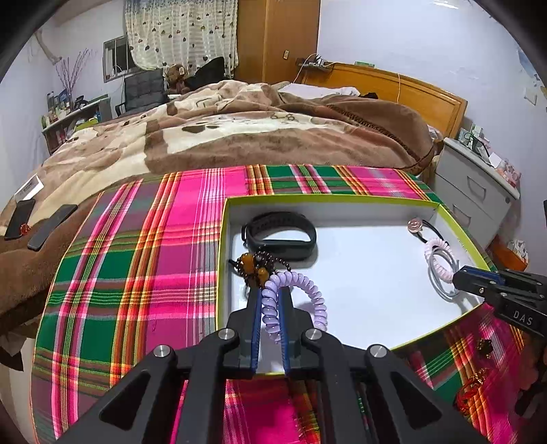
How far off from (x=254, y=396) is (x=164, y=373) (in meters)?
0.081

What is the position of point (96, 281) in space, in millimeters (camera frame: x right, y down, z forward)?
(-168, 41, 148)

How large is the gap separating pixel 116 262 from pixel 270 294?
162 millimetres

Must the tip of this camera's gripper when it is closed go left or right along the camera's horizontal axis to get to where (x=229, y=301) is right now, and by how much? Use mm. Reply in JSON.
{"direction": "left", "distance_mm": 30}

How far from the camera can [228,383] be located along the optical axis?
0.357 ft

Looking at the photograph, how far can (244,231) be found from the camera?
0.187 m

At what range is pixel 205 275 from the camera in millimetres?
169

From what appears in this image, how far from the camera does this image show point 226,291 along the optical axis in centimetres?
14.3

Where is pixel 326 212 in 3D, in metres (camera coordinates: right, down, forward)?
(0.058, -0.028, 0.214)

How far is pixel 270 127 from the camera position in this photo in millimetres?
635

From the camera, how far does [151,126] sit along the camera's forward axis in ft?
2.090

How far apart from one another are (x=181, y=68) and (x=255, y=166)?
223.8 centimetres

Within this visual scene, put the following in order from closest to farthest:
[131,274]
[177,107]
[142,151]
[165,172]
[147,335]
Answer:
[147,335] < [131,274] < [165,172] < [142,151] < [177,107]

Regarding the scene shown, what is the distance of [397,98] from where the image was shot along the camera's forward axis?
944mm

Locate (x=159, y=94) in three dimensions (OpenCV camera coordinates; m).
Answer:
(-1.154, -1.487, 1.556)

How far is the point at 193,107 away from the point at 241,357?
46.82 inches

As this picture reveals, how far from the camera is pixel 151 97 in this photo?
5.044ft

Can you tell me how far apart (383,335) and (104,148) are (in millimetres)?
913

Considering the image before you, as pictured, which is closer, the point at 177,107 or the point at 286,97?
the point at 177,107

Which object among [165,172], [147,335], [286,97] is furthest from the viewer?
[286,97]

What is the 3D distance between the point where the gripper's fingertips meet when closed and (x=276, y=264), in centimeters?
3.9

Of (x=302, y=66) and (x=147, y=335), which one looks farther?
(x=302, y=66)

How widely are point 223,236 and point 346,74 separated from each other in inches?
69.70

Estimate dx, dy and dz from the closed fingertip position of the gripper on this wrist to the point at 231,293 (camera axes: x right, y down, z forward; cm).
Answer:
(-3.0, 0.8, 2.7)

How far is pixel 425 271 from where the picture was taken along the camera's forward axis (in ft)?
0.588

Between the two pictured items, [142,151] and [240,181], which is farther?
[142,151]

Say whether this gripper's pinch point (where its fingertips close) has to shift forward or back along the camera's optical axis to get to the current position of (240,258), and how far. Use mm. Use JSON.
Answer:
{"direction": "forward", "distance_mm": 19}
